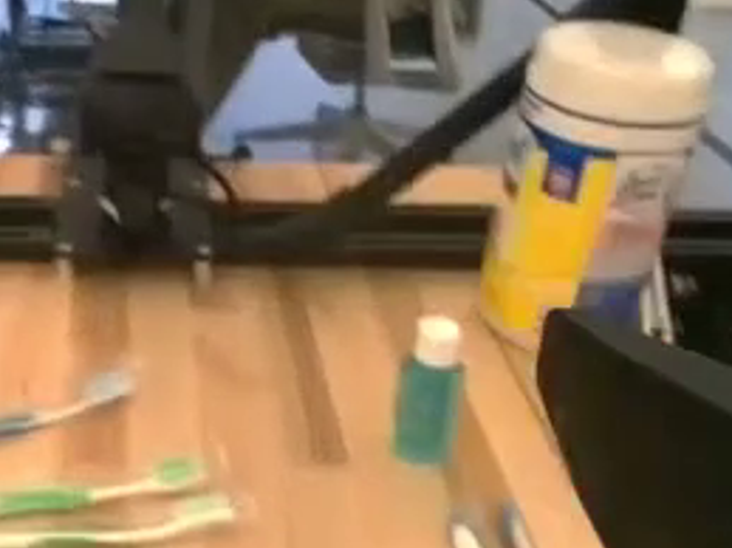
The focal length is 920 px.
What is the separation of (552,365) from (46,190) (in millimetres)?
732

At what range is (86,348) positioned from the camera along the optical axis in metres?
0.609

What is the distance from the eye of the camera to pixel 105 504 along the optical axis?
49.6cm

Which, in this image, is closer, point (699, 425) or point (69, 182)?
point (699, 425)

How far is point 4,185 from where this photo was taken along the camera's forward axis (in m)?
0.780

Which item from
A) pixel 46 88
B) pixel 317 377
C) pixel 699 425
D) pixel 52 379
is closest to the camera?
pixel 699 425

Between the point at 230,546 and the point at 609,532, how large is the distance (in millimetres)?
419

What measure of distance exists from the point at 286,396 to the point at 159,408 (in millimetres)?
83

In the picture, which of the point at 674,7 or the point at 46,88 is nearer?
the point at 674,7

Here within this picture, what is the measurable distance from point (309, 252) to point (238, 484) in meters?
0.247

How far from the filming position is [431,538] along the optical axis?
1.725ft

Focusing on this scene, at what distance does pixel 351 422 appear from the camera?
59.5cm

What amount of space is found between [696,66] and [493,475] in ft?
0.903

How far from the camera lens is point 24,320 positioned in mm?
625

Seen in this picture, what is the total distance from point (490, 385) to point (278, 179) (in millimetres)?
292

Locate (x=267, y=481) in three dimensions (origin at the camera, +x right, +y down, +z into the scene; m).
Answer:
(-0.059, 0.119, 0.537)

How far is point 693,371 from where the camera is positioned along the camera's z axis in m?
0.097

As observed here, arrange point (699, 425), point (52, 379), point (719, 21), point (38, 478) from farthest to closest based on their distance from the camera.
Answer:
point (719, 21) > point (52, 379) > point (38, 478) > point (699, 425)

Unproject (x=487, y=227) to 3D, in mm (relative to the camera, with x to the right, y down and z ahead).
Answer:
(95, -40, 793)

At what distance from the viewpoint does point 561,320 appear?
0.113 m

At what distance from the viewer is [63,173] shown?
79.2 centimetres

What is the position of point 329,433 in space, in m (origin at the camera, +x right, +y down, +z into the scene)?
(-0.025, 0.097, 0.581)

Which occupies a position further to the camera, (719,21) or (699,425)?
(719,21)
